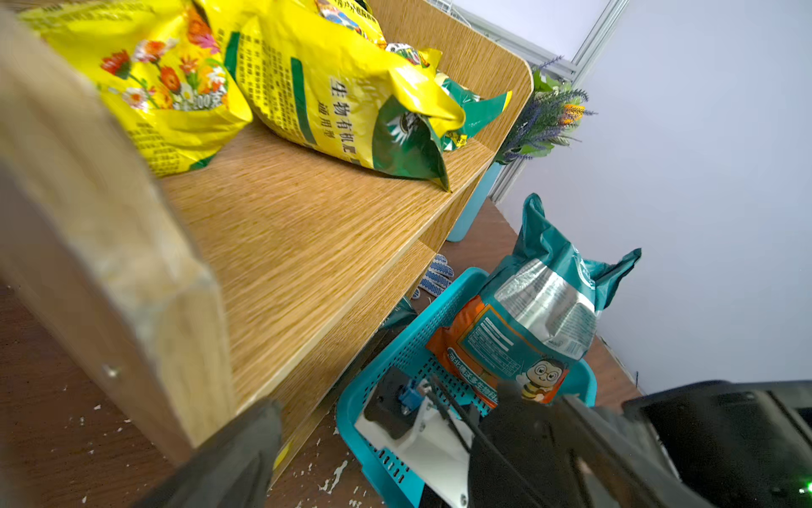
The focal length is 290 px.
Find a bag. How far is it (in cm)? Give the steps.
Position in the image: (517, 335)
Edge pixels: (476, 391), (575, 247)
Apparent size = sqrt((575 - 476)**2 + (391 - 247)**2) = 175 px
True size ~ 24.1 cm
Distance from the camera = focal length * true size / apparent size = 290 * 24.1 / 175 = 39.9 cm
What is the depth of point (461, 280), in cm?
47.4
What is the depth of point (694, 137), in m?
0.603
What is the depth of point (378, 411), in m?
0.200
